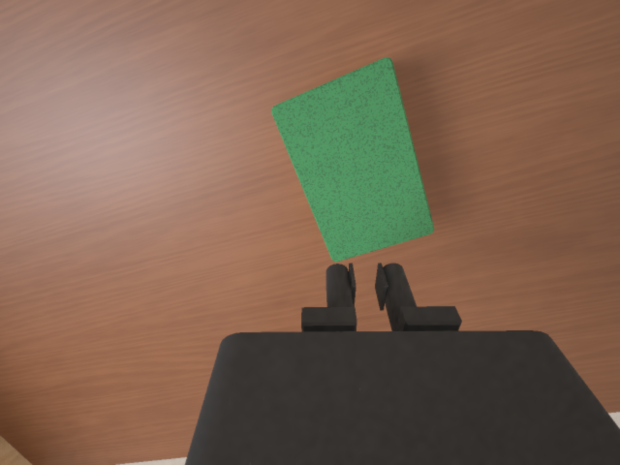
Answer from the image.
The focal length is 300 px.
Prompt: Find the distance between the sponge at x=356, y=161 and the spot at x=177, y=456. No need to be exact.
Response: They're about 46 cm apart.

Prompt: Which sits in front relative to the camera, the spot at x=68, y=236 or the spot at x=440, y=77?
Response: The spot at x=440, y=77 is closer.

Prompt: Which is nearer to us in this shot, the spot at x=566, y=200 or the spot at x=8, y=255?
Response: The spot at x=566, y=200, it seems.

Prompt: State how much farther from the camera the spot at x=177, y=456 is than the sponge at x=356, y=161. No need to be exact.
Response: About 22 cm.

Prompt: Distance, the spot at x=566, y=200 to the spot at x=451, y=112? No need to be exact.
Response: I get 11 cm.

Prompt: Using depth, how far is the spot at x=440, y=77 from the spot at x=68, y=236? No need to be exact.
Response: They're about 33 cm apart.

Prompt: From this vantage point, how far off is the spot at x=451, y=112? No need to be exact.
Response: Depth: 21 cm.

